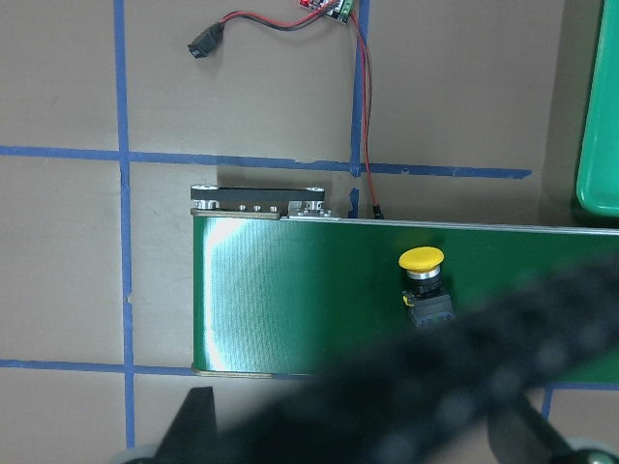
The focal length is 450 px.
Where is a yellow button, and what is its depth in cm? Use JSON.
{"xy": [420, 260], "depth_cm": 40.2}
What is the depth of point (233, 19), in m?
0.442
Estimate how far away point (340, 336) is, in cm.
42.3
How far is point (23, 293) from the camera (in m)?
0.491
